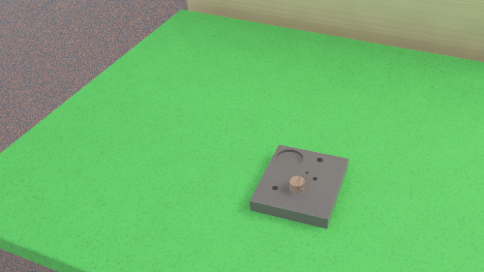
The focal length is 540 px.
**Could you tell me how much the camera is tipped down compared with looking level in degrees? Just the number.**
38

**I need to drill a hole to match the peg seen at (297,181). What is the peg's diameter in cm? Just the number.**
2

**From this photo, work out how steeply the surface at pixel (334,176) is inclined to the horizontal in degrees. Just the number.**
0

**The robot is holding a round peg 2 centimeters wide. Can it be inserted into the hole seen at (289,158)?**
Yes

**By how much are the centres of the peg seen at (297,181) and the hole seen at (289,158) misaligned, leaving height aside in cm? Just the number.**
7

